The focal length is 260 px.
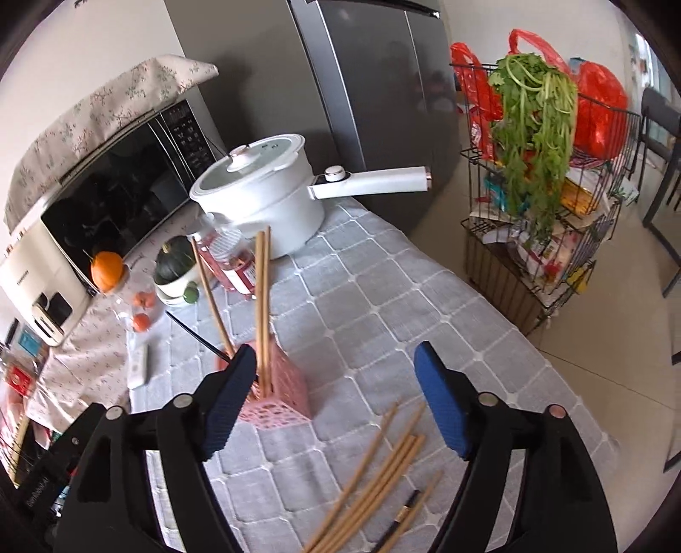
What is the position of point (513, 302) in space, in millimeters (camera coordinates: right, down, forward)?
(406, 49, 497)

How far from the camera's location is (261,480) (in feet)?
0.791

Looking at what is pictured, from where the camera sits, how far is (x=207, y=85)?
0.617 metres

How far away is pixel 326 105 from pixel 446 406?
23.50 inches

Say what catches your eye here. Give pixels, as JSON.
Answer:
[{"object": "single black chopstick", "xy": [402, 517]}]

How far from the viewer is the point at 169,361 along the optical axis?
1.299 feet

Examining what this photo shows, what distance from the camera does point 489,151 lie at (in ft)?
1.214

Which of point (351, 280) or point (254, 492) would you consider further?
point (351, 280)

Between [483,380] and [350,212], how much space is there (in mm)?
406

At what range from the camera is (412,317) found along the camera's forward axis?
0.344 m

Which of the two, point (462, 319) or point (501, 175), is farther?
point (501, 175)

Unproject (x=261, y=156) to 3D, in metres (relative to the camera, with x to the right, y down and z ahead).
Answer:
(-0.132, -0.223, 0.419)

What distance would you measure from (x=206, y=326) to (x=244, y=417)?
238mm

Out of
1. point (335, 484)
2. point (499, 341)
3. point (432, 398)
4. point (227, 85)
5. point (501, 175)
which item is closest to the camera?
point (432, 398)

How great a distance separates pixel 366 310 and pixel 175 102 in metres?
0.631

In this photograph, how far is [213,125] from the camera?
77.1 cm

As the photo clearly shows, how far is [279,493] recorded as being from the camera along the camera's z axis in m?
0.226

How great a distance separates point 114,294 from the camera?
0.398m
